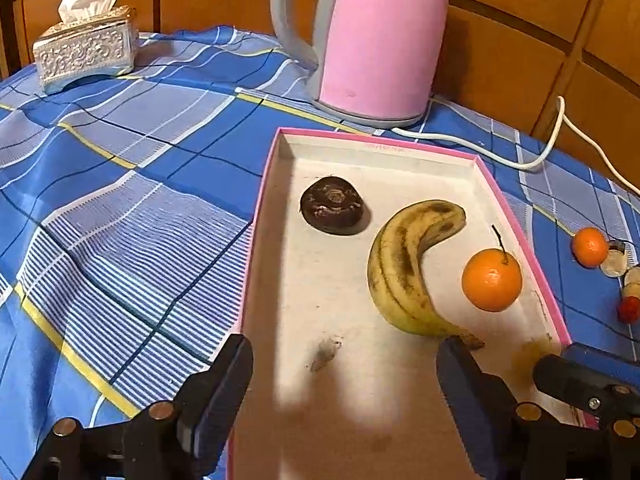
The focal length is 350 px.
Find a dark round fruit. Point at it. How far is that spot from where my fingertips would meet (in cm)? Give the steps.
Where the fingertips would meet: pixel (342, 337), depth: about 13.1 cm
Dark round fruit: pixel (332, 205), depth: about 23.2 cm
Ahead = object depth - fingertip depth = 23.2 - 13.1 = 10.1 cm
Right of the fingertips: about -0.7 cm
Down from the fingertips: about -6.1 cm
Distance = sqrt(ahead^2 + right^2 + down^2) = sqrt(10.1^2 + (-0.7)^2 + (-6.1)^2) = 11.8 cm
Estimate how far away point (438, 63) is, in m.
0.464
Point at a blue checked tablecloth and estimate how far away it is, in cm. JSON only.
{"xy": [88, 191], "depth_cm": 23.3}
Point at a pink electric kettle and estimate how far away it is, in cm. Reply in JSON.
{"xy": [375, 13], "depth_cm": 27.7}
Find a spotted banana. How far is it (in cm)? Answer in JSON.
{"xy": [404, 266], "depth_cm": 20.3}
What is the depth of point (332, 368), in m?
0.178
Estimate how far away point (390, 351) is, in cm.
19.1
